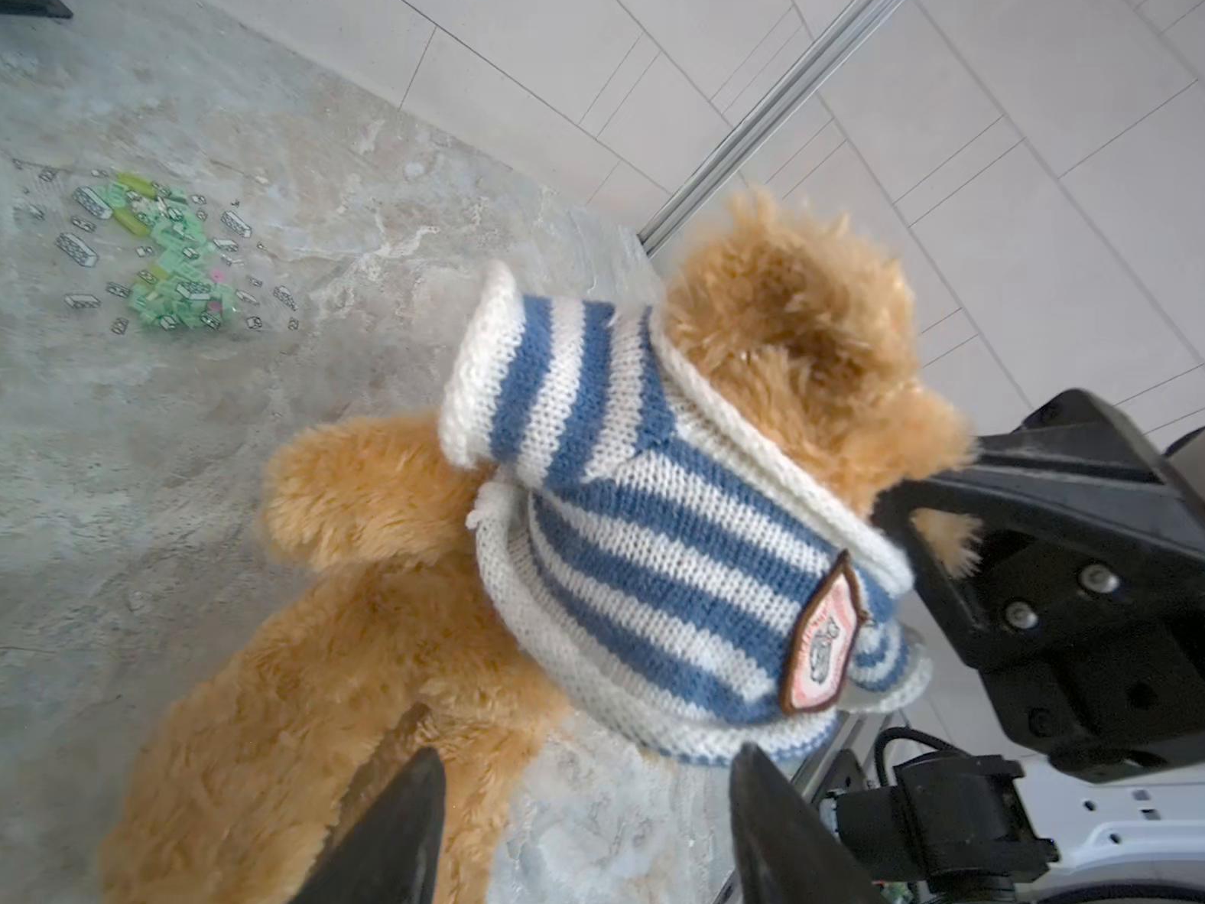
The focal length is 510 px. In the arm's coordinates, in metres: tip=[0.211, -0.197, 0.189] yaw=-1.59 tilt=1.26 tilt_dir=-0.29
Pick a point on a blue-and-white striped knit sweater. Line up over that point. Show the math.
Blue-and-white striped knit sweater: at (659, 538)
Going straight down, the gripper lands at: (273, 866)
Error right in the image ≈ 0.008 m
Error up in the image ≈ 0.042 m
Image right, in the arm's axes = (cos(yaw), sin(yaw)) = (cos(-1.59), sin(-1.59)) = (-0.019, -1.000)
Image up, in the arm's axes = (-sin(yaw), cos(yaw)) = (1.000, -0.019)
Move = error right * image right + error up * image up = 0.008 * (-0.019, -1.000) + 0.042 * (1.000, -0.019) = (0.042, -0.009) m
Goal = tip + move = (0.211, -0.197) + (0.042, -0.009) = (0.253, -0.206) m
Length of the move = sqrt(0.042^2 + (-0.009)^2) = 0.043 m
Lined up already (within 0.02 m)? 0.043 >= 0.02, so no
